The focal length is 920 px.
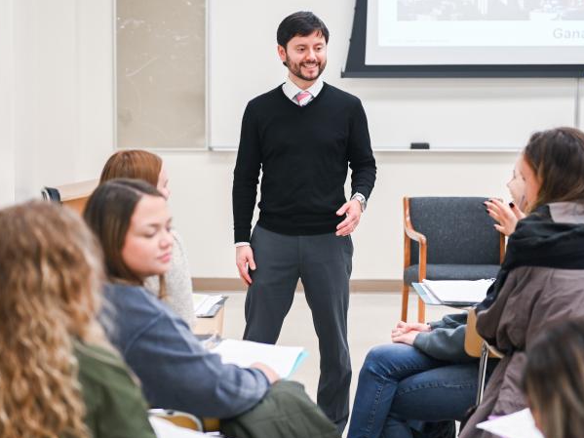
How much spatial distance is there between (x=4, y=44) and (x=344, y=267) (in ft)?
6.93

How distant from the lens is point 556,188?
8.08 ft

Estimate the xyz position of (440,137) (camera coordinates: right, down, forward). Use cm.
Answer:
(100, -55, 620)

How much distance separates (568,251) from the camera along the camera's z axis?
2331 millimetres

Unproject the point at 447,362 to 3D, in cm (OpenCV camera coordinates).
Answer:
(49, 45, 292)

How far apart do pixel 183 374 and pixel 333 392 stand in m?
1.66

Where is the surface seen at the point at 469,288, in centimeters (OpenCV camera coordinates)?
(62, 24, 322)

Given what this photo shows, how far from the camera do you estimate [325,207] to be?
3.46 meters

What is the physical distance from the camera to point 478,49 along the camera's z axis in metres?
6.05

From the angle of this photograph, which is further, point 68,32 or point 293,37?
point 68,32

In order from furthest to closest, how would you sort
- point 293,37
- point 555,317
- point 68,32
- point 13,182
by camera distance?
point 68,32
point 13,182
point 293,37
point 555,317

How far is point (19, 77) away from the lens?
4935 mm

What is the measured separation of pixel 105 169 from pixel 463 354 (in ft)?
4.05

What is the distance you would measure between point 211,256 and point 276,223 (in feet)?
9.67

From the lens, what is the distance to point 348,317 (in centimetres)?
572

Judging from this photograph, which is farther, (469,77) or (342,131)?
(469,77)

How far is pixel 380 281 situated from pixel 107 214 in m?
4.63

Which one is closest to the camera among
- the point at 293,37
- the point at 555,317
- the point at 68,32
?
the point at 555,317

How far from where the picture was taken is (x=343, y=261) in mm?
3482

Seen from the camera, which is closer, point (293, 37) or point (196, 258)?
point (293, 37)

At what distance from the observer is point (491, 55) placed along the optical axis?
6.06 metres

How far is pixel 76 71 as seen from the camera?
20.1 ft

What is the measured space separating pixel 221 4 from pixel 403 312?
240 cm
